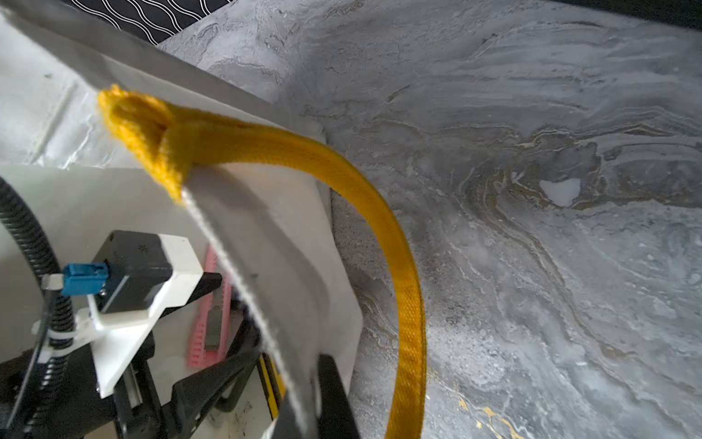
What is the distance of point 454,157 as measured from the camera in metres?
0.25

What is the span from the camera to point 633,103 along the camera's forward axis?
0.689 ft

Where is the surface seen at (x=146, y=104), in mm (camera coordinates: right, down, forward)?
(-48, -25, 65)

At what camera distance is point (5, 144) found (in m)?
0.14

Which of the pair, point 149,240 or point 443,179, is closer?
point 149,240

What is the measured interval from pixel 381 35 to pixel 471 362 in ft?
0.92

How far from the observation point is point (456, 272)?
0.785 ft

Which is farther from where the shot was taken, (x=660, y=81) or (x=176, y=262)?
(x=660, y=81)

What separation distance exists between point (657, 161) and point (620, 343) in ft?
0.33

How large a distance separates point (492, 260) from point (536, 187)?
0.06 meters

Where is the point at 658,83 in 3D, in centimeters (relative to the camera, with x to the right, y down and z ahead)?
(18.7, -7.9, 20.6)

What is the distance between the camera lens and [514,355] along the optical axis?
0.22 m

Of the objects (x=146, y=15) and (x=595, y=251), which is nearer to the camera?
(x=595, y=251)

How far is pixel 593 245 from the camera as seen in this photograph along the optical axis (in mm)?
208

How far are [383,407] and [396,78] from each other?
0.26 metres

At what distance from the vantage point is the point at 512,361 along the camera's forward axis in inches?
8.53

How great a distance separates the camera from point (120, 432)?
18.6 centimetres
